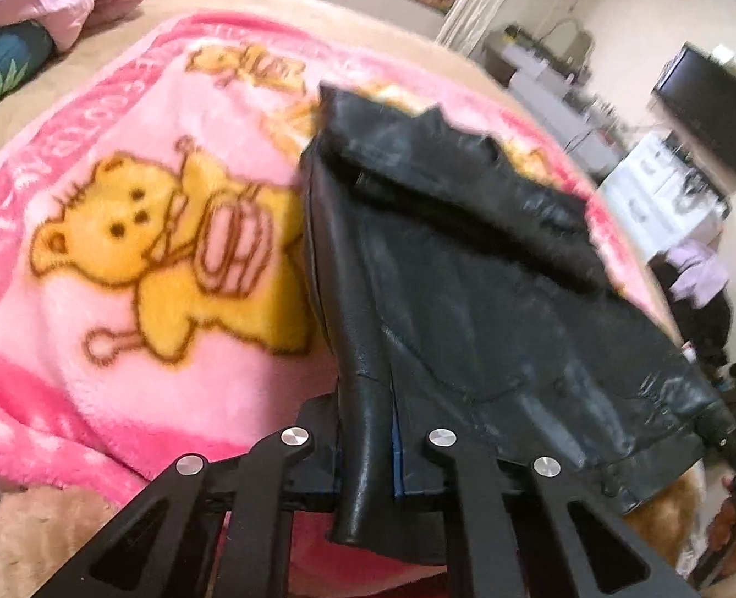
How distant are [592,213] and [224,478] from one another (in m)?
0.81

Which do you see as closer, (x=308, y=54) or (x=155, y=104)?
(x=155, y=104)

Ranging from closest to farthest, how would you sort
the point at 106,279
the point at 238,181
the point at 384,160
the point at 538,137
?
the point at 106,279 < the point at 238,181 < the point at 384,160 < the point at 538,137

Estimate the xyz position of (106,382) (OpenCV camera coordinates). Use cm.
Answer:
(-13.1, 4.3, 13.0)

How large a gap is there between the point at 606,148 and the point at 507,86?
108.3cm

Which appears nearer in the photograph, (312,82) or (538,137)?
(312,82)

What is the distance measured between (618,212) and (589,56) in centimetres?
154.1

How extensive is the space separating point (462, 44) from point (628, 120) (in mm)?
1528

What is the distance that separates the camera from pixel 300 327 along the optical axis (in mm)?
208

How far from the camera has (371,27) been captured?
1.05m

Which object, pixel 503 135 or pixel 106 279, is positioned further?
pixel 503 135

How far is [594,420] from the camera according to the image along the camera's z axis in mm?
232

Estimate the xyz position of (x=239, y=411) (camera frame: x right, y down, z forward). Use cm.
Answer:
(-6.7, 5.9, 16.2)

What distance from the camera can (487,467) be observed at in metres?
0.07

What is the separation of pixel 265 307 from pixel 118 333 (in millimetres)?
93

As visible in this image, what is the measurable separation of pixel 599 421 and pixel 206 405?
300mm

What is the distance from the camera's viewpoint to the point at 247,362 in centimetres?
18.0

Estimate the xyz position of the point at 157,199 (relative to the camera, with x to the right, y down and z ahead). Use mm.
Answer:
(-159, -74, 212)

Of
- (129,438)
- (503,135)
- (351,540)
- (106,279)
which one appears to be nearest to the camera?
(351,540)

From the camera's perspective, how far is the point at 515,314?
0.893 feet

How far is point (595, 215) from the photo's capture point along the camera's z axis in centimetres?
62.0

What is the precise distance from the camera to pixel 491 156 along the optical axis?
47.7 centimetres

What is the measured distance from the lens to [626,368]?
0.30m
